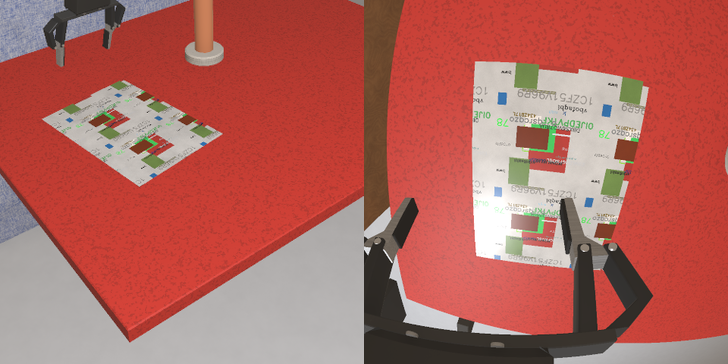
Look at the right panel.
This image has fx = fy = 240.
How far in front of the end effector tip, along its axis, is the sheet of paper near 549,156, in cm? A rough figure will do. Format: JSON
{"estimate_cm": 14}
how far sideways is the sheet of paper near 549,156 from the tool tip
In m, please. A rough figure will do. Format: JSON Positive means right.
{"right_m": 0.05}
